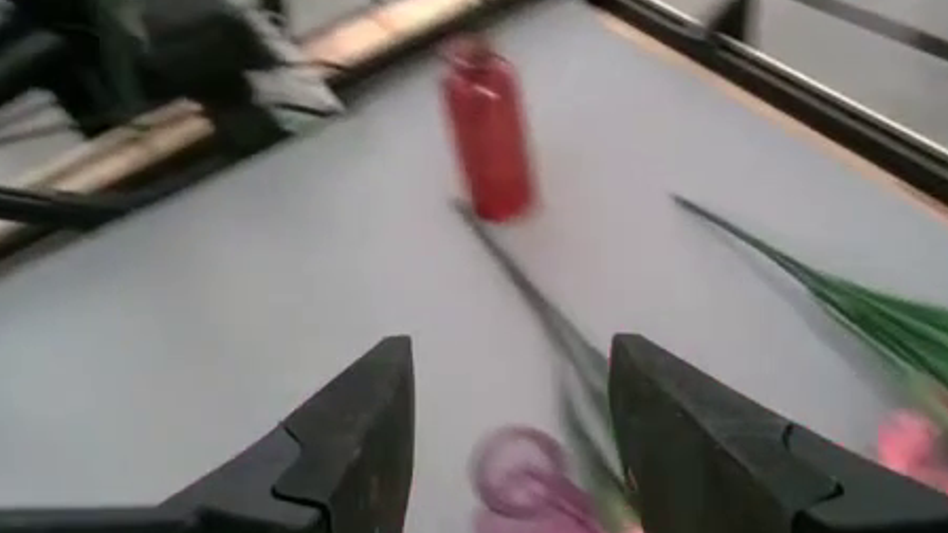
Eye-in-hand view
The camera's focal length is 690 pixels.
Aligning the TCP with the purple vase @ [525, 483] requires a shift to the right.
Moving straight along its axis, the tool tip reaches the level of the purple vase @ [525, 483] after 126 millimetres.
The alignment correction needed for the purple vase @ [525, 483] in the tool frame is 20 millimetres right and 126 millimetres down.
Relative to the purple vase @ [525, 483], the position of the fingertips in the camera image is higher.
